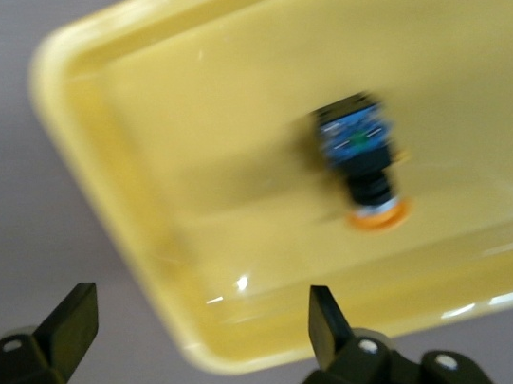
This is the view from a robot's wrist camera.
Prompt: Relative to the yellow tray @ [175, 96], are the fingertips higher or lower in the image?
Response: lower

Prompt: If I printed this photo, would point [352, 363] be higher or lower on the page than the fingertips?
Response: lower

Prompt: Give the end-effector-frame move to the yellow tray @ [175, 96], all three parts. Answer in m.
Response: 0.022 left; 0.092 up; 0.067 forward

